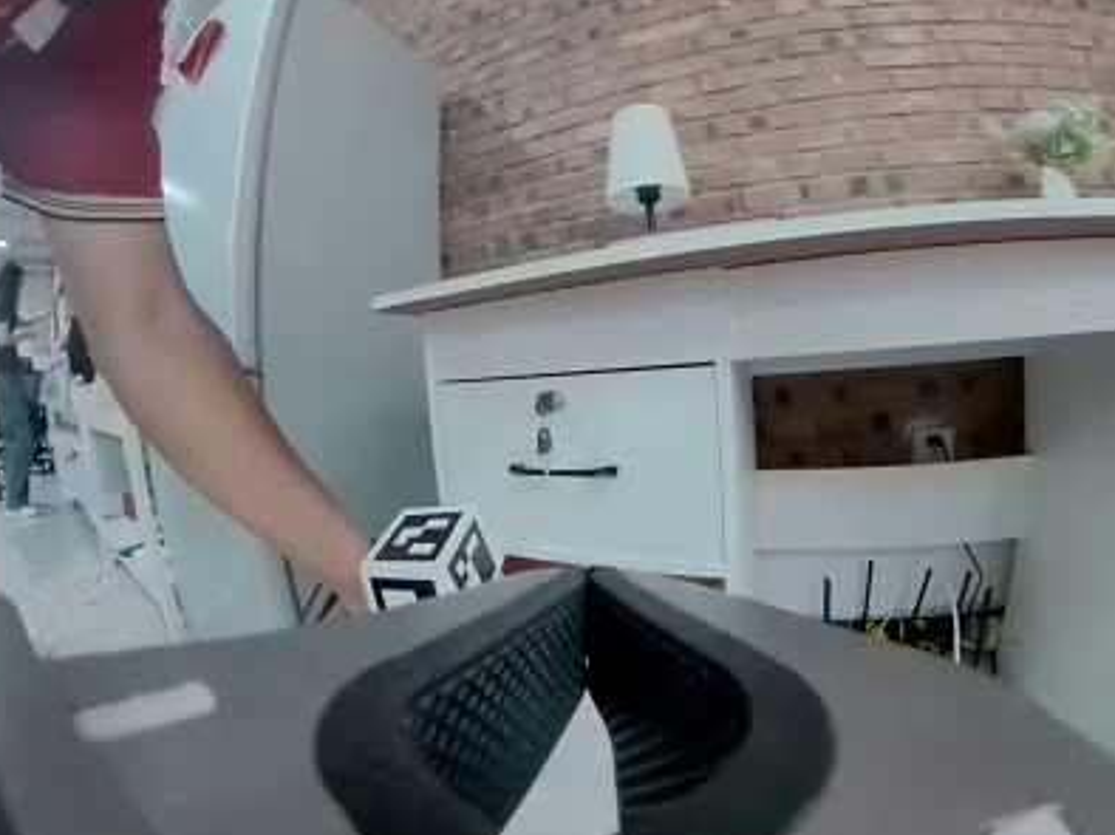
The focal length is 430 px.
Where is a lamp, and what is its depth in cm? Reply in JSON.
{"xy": [646, 176], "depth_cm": 70.8}
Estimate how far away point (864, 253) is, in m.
0.31
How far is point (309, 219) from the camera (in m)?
0.67
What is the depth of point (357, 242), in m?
0.79
